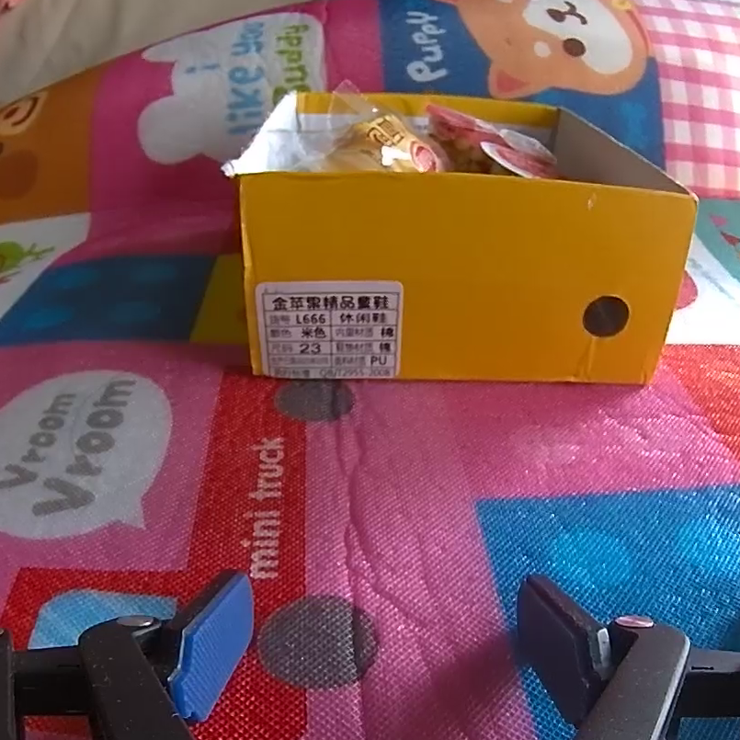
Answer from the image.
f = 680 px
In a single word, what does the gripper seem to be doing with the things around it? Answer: Approaching
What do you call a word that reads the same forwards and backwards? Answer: A palindrome
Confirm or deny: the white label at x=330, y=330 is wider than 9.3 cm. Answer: no
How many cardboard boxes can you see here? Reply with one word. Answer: One
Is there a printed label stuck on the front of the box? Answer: Yes, there is a white printed label on the front of the box.
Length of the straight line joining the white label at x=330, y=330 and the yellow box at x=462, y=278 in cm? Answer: 4.9 cm
